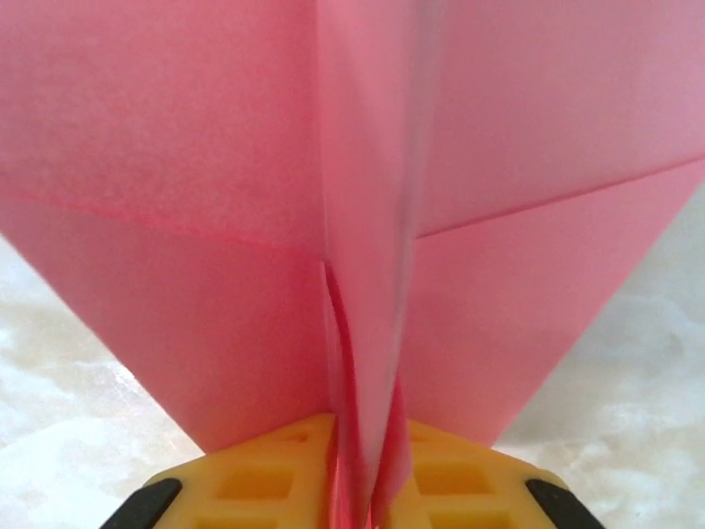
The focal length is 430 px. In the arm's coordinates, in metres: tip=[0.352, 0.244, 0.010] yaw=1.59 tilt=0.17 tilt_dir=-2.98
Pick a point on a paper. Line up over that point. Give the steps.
Paper: at (466, 164)
Where the gripper would land: (355, 432)
Gap right in the picture ~ 0.020 m
Gap up in the picture ~ 0.056 m
Picture right, in the arm's axes = (cos(yaw), sin(yaw)) = (cos(1.59), sin(1.59)) = (-0.019, 1.000)
Picture up, in the arm's axes = (-sin(yaw), cos(yaw)) = (-1.000, -0.019)
Move = gap right * picture right + gap up * picture up = 0.020 * (-0.019, 1.000) + 0.056 * (-1.000, -0.019) = (-0.056, 0.019) m
Target = tip + move = (0.352, 0.244) + (-0.056, 0.019) = (0.296, 0.263) m
Length of the move = sqrt((-0.056)**2 + 0.019**2) = 0.059 m
Lined up before the move (within 0.02 m)? 0.059 >= 0.02, so no
